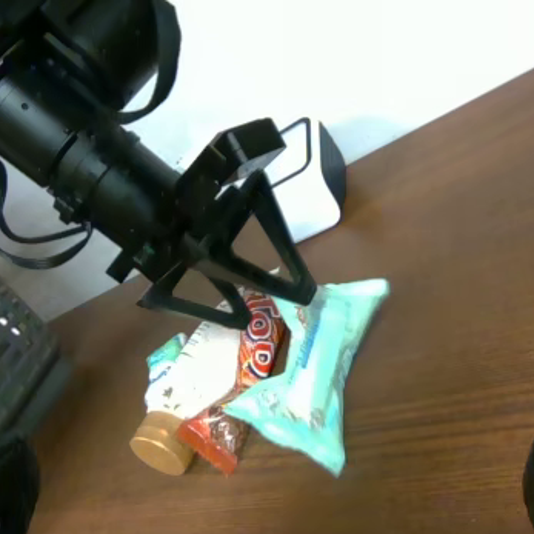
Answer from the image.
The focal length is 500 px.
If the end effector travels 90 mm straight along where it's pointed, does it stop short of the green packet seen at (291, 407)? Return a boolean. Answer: true
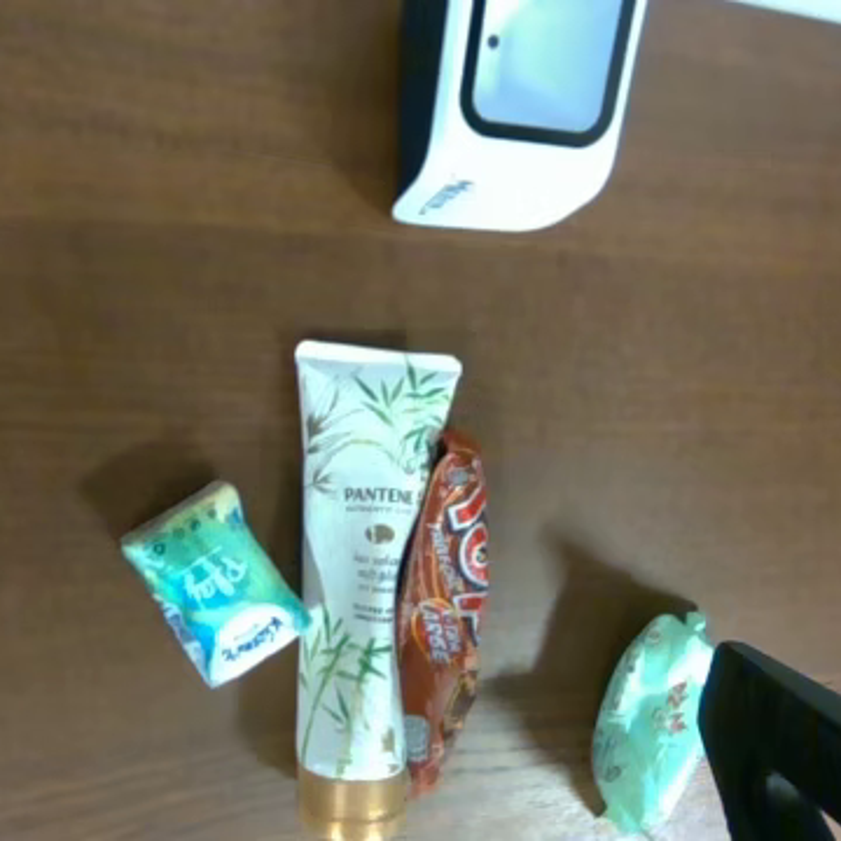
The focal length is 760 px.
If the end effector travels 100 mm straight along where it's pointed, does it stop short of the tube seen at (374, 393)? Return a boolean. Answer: true
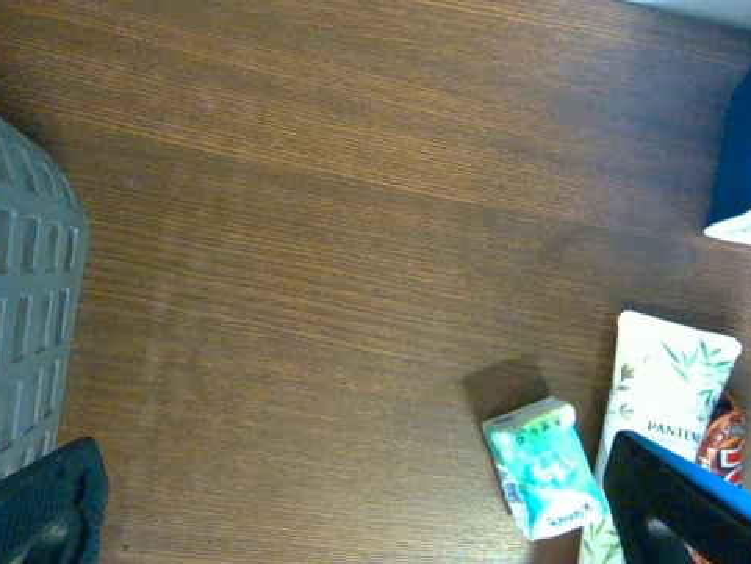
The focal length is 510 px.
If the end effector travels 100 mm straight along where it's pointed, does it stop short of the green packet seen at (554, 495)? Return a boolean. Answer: true
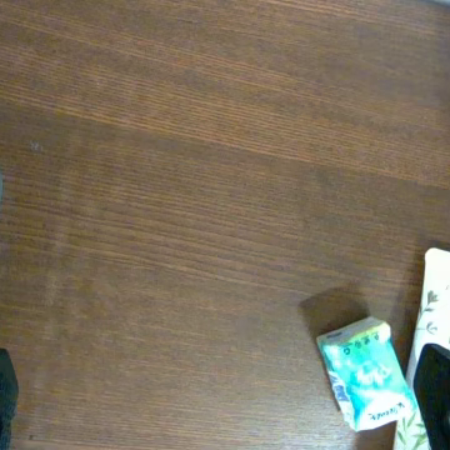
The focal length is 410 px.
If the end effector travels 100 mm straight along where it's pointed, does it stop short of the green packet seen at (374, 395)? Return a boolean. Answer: true
